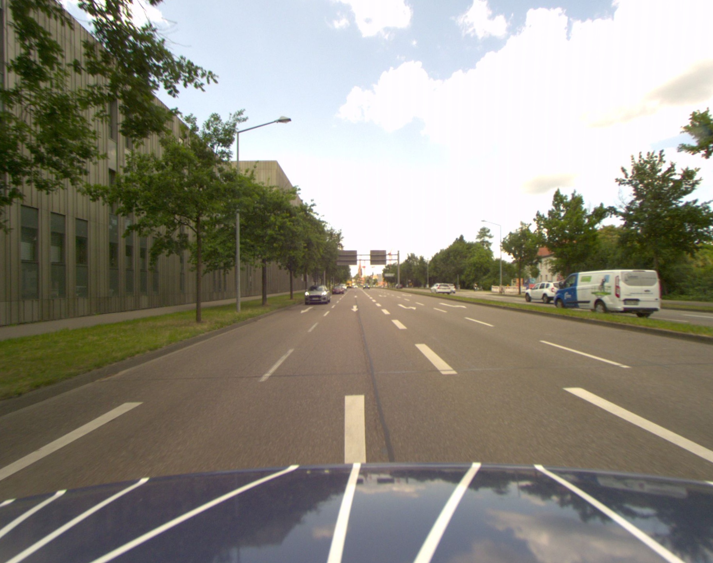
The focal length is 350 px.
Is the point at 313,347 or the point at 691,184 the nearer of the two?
the point at 313,347

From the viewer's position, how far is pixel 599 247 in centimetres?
3348

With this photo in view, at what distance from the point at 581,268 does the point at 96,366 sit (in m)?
47.2

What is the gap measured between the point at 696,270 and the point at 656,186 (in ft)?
45.2

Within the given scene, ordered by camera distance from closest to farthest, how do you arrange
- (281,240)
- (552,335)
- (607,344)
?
1. (607,344)
2. (552,335)
3. (281,240)

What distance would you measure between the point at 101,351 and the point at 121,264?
12.9 meters

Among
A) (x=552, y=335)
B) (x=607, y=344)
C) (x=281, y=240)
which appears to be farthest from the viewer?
(x=281, y=240)

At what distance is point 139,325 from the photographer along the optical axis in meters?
14.1

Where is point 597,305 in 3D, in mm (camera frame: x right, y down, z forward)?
(10134, 1040, 14852)

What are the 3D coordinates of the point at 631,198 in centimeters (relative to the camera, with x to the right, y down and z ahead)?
(1839, -553, 2371)

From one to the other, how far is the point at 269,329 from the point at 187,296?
16.2 m

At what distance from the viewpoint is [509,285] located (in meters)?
59.1

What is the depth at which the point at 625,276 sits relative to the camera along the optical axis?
44.5 ft

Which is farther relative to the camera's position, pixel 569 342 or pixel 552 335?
pixel 552 335

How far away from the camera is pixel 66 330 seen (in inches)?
507

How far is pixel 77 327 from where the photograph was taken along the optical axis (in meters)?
13.5

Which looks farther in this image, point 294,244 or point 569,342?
point 294,244

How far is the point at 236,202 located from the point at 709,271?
3713 centimetres

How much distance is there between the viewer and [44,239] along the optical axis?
1455 centimetres

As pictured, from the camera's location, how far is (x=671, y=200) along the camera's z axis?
22446 millimetres

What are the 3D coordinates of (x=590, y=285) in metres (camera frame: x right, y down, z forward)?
(10.24, 0.21, 15.43)

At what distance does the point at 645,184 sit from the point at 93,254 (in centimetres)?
3276

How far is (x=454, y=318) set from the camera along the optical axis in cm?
1484
